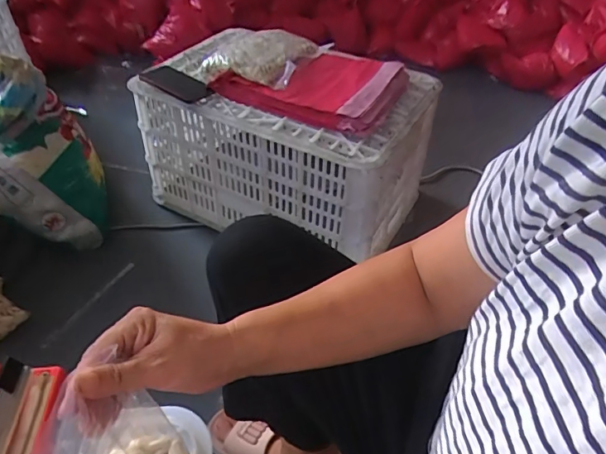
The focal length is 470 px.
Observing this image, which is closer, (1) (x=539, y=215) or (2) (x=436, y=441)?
(1) (x=539, y=215)

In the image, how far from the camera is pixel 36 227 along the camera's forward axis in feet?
3.33

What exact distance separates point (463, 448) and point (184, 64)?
1.04 meters

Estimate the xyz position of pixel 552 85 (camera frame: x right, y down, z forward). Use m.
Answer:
(0.924, -0.524, 1.730)

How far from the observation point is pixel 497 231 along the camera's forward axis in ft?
1.08

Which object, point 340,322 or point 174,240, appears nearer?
point 340,322

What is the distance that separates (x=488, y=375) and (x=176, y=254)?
0.98 m

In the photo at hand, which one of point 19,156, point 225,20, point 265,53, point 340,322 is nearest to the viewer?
point 340,322

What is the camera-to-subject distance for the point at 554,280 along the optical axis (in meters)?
0.26

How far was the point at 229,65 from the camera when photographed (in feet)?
3.37

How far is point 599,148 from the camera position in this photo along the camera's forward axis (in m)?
0.25

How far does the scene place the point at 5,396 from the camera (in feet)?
1.34

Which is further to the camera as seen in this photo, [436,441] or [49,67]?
[49,67]

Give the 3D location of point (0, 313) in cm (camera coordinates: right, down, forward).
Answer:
(-59.2, 16.8, 91.1)

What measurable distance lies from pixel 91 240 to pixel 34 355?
0.30 metres

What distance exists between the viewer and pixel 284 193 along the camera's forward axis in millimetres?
987

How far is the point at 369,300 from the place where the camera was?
15.80 inches

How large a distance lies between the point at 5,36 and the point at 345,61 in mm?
902

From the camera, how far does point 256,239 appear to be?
0.54 m

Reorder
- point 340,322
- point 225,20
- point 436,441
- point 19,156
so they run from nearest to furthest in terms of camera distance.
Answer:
point 436,441
point 340,322
point 19,156
point 225,20

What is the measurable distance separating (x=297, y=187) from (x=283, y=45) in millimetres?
386

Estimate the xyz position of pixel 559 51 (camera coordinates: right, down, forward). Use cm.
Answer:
(91.1, -62.5, 166.1)

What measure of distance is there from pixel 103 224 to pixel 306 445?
0.75m
